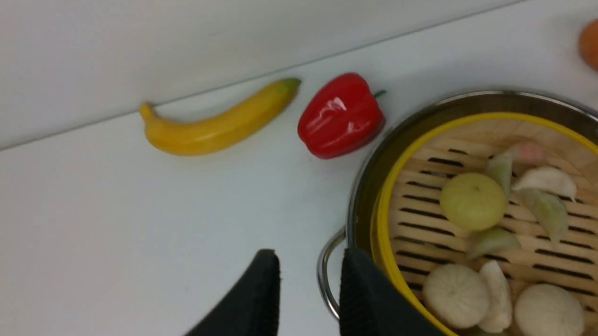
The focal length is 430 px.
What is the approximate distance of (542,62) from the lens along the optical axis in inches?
19.80

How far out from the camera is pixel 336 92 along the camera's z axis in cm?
41.9

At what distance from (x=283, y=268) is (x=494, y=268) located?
19.6 centimetres

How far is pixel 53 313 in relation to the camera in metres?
0.44

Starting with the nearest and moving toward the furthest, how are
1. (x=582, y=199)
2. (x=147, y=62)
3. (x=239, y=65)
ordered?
1. (x=582, y=199)
2. (x=147, y=62)
3. (x=239, y=65)

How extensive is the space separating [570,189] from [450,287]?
14.6 centimetres

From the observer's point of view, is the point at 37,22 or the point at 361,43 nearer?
the point at 37,22

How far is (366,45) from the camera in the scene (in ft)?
1.72

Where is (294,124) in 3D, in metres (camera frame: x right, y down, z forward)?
(-0.006, -0.050, 0.492)

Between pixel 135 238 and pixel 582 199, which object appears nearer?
pixel 582 199

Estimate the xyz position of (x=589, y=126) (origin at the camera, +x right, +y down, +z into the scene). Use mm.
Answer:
(260, -38, 384)

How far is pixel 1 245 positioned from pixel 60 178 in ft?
0.31

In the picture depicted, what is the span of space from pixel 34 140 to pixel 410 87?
0.45m

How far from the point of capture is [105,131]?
0.51m

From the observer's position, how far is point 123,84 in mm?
469

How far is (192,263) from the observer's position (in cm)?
44.4

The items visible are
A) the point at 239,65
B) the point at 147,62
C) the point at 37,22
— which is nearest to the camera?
the point at 37,22

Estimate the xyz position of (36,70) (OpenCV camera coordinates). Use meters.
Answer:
(-0.251, -0.094, 0.414)

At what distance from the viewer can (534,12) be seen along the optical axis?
529mm

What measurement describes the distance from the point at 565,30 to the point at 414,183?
0.29 meters

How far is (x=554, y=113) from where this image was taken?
394 mm

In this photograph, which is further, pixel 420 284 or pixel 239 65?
pixel 239 65

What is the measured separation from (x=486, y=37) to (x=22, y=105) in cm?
53.0
